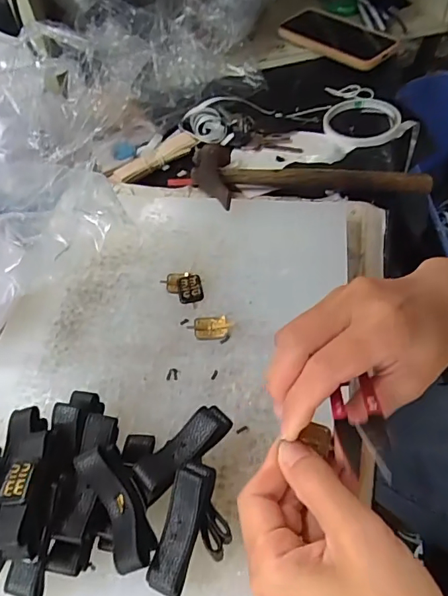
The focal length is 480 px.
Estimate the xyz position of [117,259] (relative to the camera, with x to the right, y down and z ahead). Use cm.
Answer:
(-9.0, -3.3, 40.8)

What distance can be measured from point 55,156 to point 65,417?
0.279 meters

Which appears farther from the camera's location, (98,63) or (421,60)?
(421,60)

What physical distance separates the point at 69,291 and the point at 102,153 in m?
0.200

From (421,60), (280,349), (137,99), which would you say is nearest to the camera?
(280,349)

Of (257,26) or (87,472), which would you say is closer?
(87,472)

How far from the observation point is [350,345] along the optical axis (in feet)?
0.740

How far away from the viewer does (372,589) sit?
0.609 ft

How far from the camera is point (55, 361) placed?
350 mm

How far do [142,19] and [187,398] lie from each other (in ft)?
1.482

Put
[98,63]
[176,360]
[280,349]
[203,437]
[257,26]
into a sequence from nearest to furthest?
[280,349], [203,437], [176,360], [98,63], [257,26]

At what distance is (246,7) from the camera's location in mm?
636

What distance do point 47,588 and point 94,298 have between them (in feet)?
0.649

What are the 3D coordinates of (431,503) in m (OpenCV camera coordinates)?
(0.191, 0.189, 0.449)

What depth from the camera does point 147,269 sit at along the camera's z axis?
1.307 ft

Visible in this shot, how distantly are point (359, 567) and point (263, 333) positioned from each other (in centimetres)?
18.3

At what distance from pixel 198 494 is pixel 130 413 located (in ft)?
0.277

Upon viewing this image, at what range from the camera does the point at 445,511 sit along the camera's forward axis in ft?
1.449

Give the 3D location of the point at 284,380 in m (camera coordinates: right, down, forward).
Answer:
(0.030, 0.041, 0.239)

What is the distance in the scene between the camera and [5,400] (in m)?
0.331

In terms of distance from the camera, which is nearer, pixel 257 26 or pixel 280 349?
pixel 280 349

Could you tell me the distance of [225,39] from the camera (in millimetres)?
599

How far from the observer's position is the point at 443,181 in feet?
2.603
